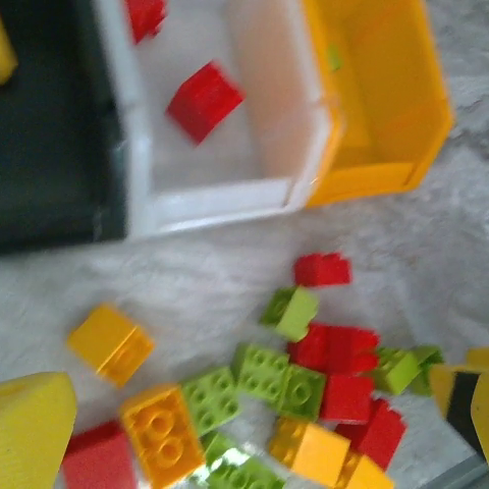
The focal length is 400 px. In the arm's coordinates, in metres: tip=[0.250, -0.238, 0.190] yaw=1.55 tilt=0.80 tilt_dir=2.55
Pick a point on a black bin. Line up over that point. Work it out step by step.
Black bin: pixel (19, 153)
Where the gripper would land: (139, 353)
Offset right in the image ≈ -0.073 m
Offset up in the image ≈ 0.113 m
Image right, in the arm's axes = (cos(yaw), sin(yaw)) = (cos(1.55), sin(1.55)) = (0.021, 1.000)
Image up, in the arm's axes = (-sin(yaw), cos(yaw)) = (-1.000, 0.021)
Move = offset right · image right + offset up · image up = -0.073 · (0.021, 1.000) + 0.113 · (-1.000, 0.021) = (-0.115, -0.071) m
Target = tip + move = (0.250, -0.238) + (-0.115, -0.071) = (0.135, -0.309) m
Distance to move = √((-0.115)² + (-0.071)²) = 0.135 m
Lined up before moving (within 0.02 m)? 0.135 ≥ 0.02, so no
